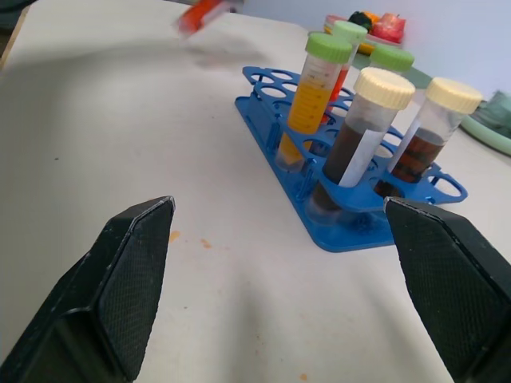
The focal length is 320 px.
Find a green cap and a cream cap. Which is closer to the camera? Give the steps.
Green cap: pixel (323, 45), depth ≈ 23.1 cm
Cream cap: pixel (382, 87), depth ≈ 18.1 cm
Compare the depths: 18.1 < 23.1
Answer: cream cap
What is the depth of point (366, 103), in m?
0.191
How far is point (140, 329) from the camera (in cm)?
7.3
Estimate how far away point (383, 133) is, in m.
0.203
